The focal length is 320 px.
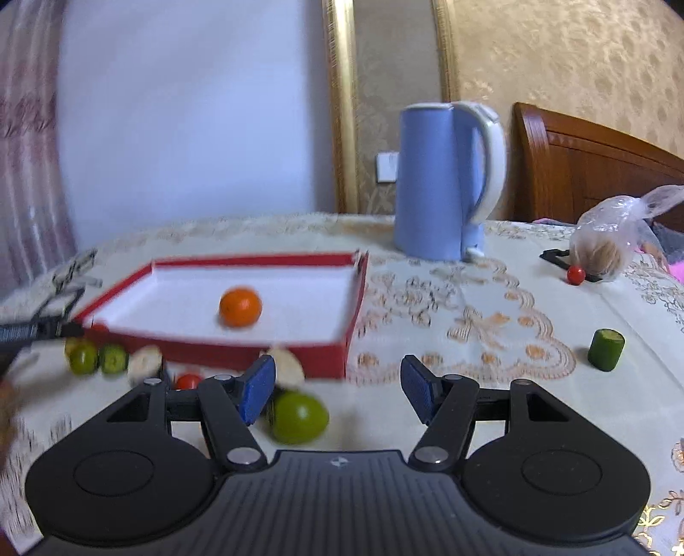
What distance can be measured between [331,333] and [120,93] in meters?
1.301

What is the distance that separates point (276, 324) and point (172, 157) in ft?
3.303

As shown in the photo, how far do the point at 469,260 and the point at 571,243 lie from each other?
17.0 centimetres

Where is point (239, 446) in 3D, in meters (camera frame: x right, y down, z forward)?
(-0.021, 0.034, 0.059)

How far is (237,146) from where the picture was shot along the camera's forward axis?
99.3 centimetres

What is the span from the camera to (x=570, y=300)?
0.312m

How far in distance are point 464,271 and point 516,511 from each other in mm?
401

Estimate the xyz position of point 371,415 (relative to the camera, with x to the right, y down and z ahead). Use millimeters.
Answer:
(22, 86, 201)

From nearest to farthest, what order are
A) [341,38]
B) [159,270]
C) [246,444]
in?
[246,444] → [159,270] → [341,38]

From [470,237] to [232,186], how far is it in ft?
2.881

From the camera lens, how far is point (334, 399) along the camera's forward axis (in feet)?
0.714

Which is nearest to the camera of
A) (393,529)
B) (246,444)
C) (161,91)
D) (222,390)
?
(393,529)

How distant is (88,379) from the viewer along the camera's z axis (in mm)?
231

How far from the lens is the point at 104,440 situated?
0.050 metres

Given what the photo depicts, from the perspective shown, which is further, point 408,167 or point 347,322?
point 408,167

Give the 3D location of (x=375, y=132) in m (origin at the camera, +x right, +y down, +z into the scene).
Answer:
(0.112, -0.472, 0.904)

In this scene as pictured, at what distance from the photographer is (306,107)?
37.27 inches

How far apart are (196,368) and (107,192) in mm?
1225

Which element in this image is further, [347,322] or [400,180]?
[400,180]

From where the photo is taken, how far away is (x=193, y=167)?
3.316 ft

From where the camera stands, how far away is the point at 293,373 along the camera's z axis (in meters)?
0.201

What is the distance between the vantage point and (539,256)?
1.476 ft
